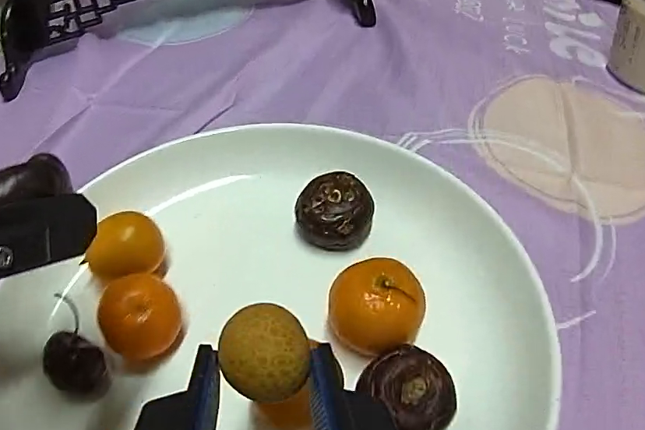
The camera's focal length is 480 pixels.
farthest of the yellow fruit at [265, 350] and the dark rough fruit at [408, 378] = dark rough fruit
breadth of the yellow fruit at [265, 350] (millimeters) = 22
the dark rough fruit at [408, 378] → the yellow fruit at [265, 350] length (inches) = 3.3
